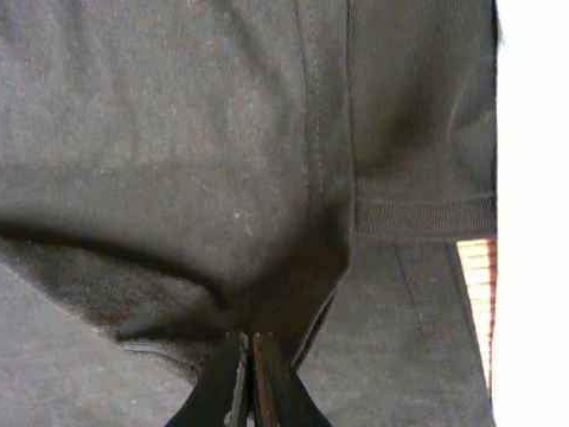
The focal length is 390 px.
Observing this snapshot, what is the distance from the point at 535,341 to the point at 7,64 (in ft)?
0.805

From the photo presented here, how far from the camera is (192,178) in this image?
160 millimetres

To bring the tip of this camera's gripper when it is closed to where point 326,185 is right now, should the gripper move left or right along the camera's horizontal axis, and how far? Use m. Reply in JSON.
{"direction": "right", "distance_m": 0.025}

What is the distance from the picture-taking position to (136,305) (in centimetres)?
17.2

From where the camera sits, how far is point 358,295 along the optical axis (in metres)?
0.171

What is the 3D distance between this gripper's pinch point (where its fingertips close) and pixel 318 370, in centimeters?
9.2

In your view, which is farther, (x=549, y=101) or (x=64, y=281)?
(x=64, y=281)

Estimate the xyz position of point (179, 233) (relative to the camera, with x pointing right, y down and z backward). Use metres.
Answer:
(-0.046, 0.009, -0.167)

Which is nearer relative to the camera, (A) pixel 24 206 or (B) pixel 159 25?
(B) pixel 159 25

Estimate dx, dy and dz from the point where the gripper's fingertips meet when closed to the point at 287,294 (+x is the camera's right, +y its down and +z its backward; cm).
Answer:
(1.0, 0.0, -6.9)

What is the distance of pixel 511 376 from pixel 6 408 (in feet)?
0.836

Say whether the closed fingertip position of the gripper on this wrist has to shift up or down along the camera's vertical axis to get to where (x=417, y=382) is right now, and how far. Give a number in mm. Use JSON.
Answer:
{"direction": "down", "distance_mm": 40}

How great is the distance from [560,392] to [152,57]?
0.212 metres

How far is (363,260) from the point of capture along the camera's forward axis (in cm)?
16.7

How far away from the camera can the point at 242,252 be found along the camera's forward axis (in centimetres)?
16.7

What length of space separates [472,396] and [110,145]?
0.625 feet

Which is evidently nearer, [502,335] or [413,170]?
[413,170]

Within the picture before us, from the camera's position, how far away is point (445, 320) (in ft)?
0.557

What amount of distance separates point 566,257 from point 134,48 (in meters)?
0.181

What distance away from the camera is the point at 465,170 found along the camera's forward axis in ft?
0.465

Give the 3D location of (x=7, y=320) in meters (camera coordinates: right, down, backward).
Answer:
(-0.150, 0.058, -0.194)

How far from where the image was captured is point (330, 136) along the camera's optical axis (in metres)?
0.146

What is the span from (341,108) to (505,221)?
0.072 meters

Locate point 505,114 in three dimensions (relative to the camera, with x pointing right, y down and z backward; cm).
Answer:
(7.4, -3.3, -13.6)

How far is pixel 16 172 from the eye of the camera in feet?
0.546
